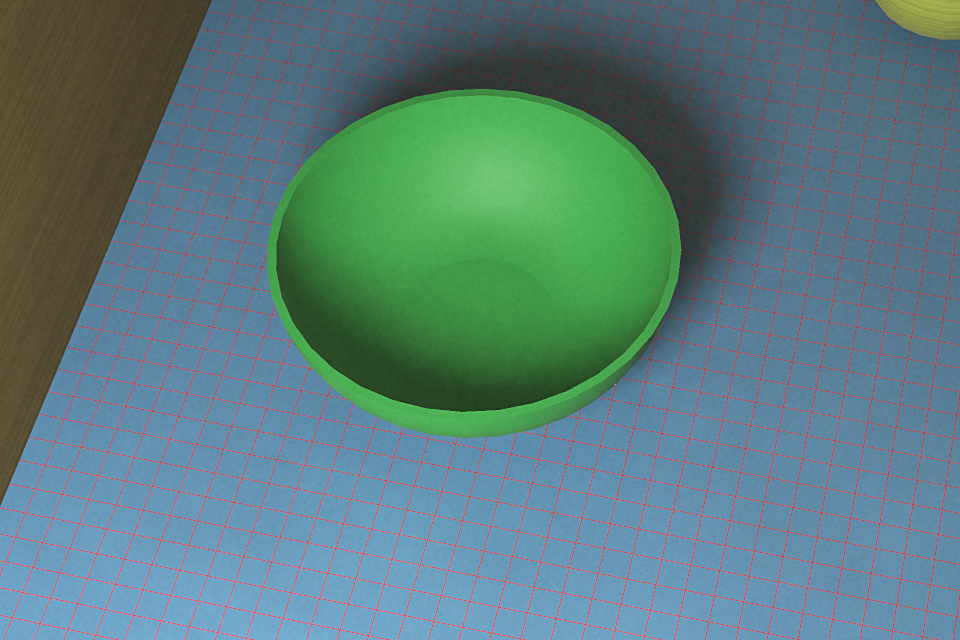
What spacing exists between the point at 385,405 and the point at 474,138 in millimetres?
126

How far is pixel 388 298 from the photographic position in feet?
2.661

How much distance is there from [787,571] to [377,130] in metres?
0.206

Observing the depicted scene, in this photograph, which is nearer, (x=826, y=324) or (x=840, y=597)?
(x=840, y=597)

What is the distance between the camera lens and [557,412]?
740mm

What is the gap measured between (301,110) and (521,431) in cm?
18.2

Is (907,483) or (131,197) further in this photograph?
(131,197)

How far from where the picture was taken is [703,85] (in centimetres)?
86.8

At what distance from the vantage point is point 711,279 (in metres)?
0.816

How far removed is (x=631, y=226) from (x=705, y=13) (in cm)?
12.7

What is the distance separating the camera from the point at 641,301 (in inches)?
30.91

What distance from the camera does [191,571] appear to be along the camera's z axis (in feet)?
2.483

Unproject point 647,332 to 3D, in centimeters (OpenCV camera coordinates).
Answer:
(5.3, 0.4, 74.8)

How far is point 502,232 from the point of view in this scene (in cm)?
82.5

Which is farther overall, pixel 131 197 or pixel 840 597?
pixel 131 197

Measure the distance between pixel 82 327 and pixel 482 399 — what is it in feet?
0.472

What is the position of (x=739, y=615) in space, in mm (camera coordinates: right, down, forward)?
(82, 93, 740)

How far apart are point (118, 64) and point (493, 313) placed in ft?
0.510

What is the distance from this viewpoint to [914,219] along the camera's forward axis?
828mm

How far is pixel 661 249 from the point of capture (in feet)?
2.563

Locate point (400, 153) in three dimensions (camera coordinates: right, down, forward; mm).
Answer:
(-28, -58, 817)
